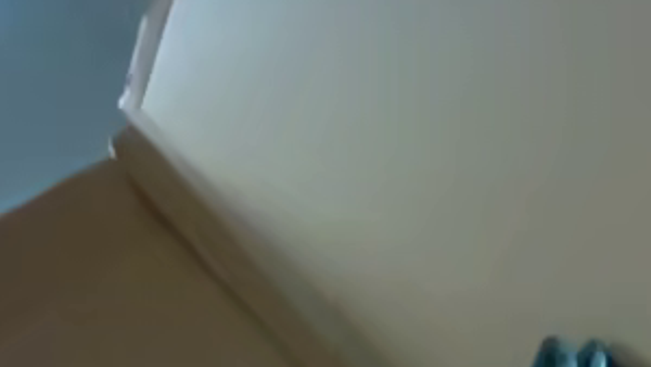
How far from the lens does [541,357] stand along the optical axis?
85.6 centimetres

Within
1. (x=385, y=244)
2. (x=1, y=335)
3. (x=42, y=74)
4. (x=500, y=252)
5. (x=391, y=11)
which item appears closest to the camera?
(x=391, y=11)

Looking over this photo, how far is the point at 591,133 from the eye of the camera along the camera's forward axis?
65.7 centimetres

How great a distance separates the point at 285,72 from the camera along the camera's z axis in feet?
2.987

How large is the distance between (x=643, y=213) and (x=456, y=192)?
0.226 m

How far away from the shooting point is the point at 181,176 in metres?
1.217

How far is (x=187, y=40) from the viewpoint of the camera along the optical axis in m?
1.013

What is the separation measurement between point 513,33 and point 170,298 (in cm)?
70.0

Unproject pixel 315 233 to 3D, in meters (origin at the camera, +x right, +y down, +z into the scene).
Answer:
(-0.010, 0.074, 1.048)

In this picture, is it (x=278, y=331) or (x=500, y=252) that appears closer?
(x=500, y=252)

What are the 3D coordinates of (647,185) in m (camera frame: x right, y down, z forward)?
(0.311, 0.000, 0.642)

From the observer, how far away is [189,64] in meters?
1.039

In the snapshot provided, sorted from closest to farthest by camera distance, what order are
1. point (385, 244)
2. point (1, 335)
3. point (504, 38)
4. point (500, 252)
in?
point (504, 38)
point (500, 252)
point (385, 244)
point (1, 335)

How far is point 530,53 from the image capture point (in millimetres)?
661

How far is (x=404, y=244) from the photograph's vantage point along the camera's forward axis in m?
0.933

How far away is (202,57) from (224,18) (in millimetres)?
86

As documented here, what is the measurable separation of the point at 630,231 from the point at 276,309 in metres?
0.636

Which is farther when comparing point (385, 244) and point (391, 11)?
point (385, 244)

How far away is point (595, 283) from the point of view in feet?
2.451

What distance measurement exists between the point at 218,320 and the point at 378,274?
285 millimetres

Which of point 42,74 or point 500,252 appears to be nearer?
point 500,252

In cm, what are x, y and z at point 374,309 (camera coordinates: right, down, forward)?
(7.5, 19.0, 105.6)

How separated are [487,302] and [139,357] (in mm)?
515
